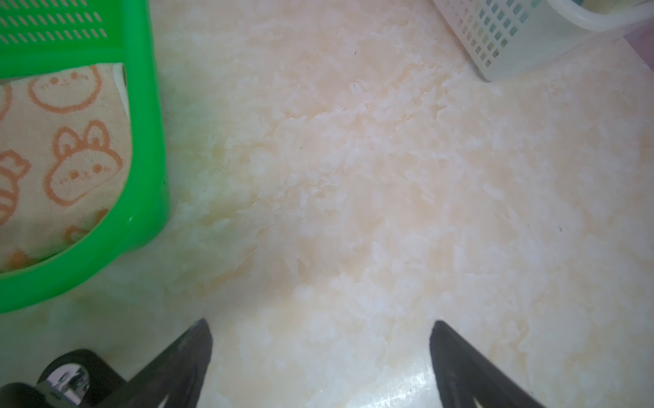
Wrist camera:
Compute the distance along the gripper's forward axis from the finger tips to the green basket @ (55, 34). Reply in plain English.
The fingertips would draw even with the green basket @ (55, 34) after a forward move of 19.6 cm.
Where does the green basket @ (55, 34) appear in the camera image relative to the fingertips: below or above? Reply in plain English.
In the camera image, the green basket @ (55, 34) is above the fingertips.
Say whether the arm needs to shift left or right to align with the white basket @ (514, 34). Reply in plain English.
Horizontally, the white basket @ (514, 34) is offset from the gripper to the right.
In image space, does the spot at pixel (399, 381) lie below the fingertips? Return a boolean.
True.
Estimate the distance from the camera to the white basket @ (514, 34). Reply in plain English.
The camera is separated from the white basket @ (514, 34) by 23.5 cm.
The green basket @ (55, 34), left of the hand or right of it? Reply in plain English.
With respect to the fingers, the green basket @ (55, 34) is located on the left.
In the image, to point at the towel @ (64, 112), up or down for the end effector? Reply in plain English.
Judging by the wrist camera, the tool tip reaches alignment with the towel @ (64, 112) by moving up.
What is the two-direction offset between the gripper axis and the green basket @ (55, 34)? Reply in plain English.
Aligning the claw with the green basket @ (55, 34) in the gripper frame takes 24.0 cm to the left and 12.5 cm up.
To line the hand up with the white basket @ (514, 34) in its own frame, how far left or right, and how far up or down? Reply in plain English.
To center the white basket @ (514, 34) on the tool axis, the gripper moves 20.6 cm to the right and 12.8 cm up.
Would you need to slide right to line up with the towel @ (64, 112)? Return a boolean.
False
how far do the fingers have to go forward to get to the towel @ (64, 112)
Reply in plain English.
The along-axis distance from the fingertips to the towel @ (64, 112) works out to 12.6 cm.
